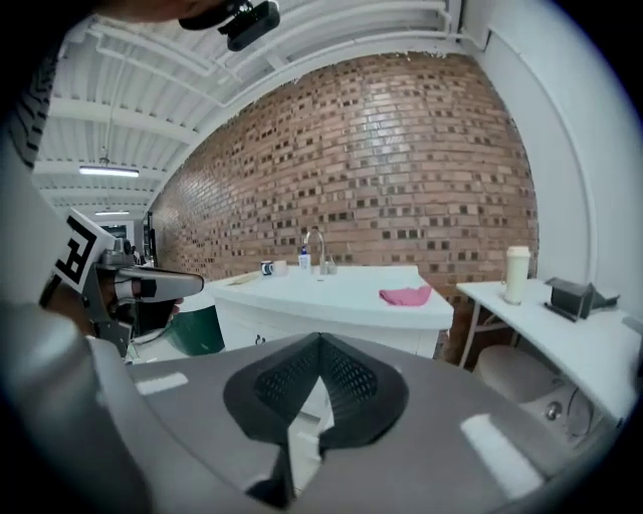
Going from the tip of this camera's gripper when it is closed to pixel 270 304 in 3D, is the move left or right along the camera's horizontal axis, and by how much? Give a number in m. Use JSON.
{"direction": "left", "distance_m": 0.169}

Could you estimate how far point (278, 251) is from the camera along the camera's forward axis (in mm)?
1078

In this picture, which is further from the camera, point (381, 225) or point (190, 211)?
point (190, 211)

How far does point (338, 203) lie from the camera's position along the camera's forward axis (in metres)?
0.88

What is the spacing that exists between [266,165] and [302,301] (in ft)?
3.64

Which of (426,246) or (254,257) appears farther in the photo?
(254,257)

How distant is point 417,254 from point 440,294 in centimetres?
26.6

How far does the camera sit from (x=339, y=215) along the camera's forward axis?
34.70 inches

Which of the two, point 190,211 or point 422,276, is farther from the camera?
point 190,211

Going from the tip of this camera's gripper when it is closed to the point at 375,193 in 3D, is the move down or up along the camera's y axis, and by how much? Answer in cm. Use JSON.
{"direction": "up", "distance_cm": 41.5}

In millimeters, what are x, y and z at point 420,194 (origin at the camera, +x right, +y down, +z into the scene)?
(523, -342, 701)

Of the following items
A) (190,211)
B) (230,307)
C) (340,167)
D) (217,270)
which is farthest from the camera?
(190,211)

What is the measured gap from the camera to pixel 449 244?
671 mm

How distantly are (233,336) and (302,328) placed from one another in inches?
18.95

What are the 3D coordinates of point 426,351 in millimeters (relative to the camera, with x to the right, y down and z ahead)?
(293, 267, 341)

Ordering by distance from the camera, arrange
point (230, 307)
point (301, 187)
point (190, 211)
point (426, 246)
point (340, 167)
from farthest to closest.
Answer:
point (190, 211), point (301, 187), point (340, 167), point (426, 246), point (230, 307)

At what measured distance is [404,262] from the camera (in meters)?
0.77

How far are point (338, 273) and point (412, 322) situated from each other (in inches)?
22.15

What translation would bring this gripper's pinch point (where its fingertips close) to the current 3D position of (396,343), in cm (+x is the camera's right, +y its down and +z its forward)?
(21.6, 19.2, 26.9)

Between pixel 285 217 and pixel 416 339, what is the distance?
0.99m

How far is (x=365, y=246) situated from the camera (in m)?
0.84

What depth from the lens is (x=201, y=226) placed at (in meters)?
1.50

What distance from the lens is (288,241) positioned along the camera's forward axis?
1.03 meters

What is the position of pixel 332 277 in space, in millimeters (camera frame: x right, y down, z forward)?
(49, 106, 806)

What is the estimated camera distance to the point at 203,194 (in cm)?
143.6

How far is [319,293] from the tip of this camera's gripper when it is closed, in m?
0.47

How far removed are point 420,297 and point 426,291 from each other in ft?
0.13
